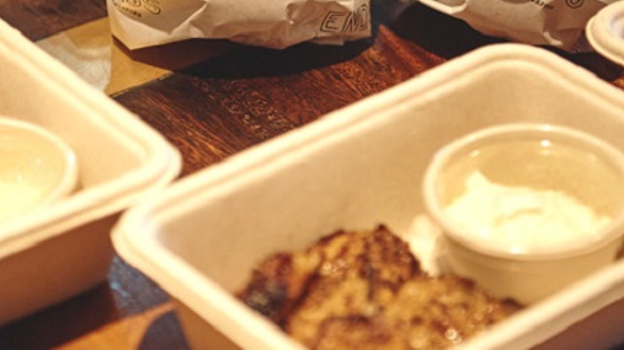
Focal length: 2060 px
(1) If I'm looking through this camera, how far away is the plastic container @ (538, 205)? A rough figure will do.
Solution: Somewhere near 28 inches.
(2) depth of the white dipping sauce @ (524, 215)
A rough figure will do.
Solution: It's 27 inches away.
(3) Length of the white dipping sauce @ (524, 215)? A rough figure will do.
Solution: I make the white dipping sauce @ (524, 215) about 2 inches.
